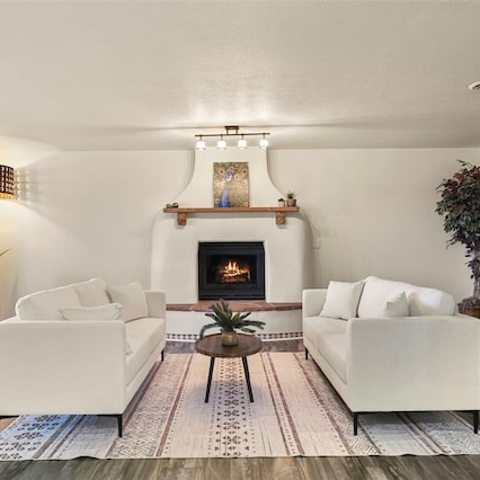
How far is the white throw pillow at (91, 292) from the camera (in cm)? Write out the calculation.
Endpoints: (77, 294), (106, 285)
Actual size ≈ 30.7 cm
Apparent size = √((106 − 77)² + (294 − 285)²) = 30 px
Focal length ≈ 400 px
Distance = focal length × actual size / apparent size = 400 × 30.7 / 30 = 409.3 cm
